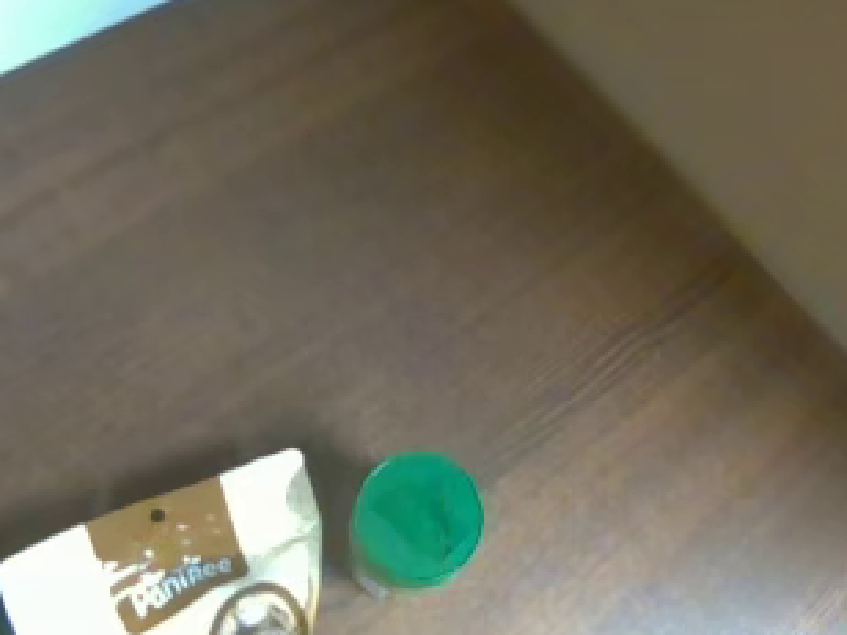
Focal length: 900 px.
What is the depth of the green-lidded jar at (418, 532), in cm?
44.0
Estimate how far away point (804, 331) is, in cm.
64.4
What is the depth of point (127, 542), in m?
0.453
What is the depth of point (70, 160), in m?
0.591
